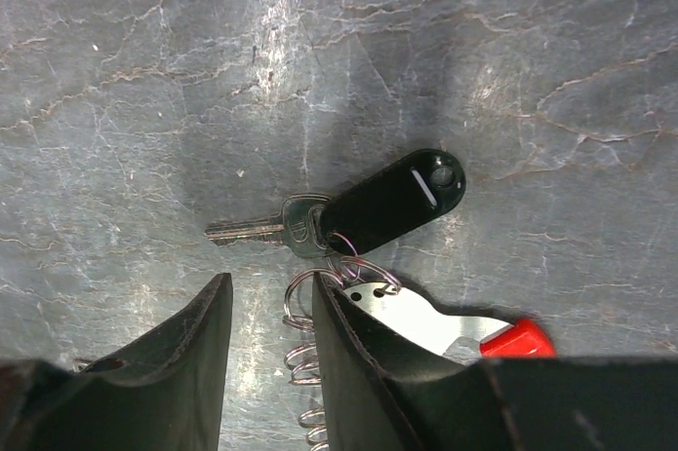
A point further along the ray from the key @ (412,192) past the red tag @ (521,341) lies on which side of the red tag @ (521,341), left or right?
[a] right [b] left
a
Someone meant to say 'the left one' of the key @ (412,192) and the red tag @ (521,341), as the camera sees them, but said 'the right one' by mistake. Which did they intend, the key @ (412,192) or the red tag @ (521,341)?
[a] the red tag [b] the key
b
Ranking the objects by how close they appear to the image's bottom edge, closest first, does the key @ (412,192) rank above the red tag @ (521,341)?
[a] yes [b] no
b
